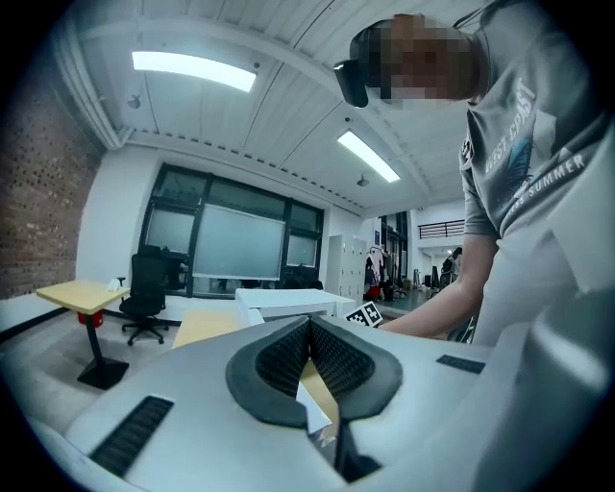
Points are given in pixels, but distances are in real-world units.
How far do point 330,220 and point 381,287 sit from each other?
2507 millimetres

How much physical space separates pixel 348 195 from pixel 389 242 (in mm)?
2607

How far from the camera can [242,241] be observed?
8.744 ft

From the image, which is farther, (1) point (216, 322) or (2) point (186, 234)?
(2) point (186, 234)

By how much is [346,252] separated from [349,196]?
147.9cm

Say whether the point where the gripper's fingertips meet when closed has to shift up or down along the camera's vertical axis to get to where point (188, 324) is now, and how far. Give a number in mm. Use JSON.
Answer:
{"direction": "down", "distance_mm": 380}

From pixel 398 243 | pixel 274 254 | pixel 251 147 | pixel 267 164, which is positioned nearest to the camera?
pixel 251 147

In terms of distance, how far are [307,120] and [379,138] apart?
1.02m

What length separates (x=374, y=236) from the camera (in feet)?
14.64

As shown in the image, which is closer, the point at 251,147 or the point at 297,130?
the point at 297,130

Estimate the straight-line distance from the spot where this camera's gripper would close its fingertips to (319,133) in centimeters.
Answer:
229.1

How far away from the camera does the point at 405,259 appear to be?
4.98m

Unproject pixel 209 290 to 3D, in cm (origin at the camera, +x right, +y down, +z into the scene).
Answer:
(-178.4, 82.2, 229.9)

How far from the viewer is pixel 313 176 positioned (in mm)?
2815

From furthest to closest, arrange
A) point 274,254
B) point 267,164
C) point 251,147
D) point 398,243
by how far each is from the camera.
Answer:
point 398,243
point 274,254
point 267,164
point 251,147

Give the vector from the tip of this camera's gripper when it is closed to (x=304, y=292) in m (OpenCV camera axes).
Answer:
(-0.026, 0.195, 0.635)

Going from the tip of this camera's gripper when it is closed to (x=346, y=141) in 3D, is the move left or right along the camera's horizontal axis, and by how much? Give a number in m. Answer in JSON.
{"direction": "right", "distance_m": 0.432}

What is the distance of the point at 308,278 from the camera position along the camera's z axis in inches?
65.63

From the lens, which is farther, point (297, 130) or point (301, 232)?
point (301, 232)

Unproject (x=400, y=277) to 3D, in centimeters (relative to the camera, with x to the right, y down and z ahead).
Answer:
(346.4, 117.8, 482.8)

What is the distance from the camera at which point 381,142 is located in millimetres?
1702

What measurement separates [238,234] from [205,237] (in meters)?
0.62

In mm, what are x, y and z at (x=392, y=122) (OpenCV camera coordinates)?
(1052, -1533, 1318)

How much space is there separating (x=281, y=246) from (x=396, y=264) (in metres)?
4.24

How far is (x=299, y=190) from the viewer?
9.700 feet

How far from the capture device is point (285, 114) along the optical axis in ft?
4.74

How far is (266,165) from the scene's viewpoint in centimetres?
251.0
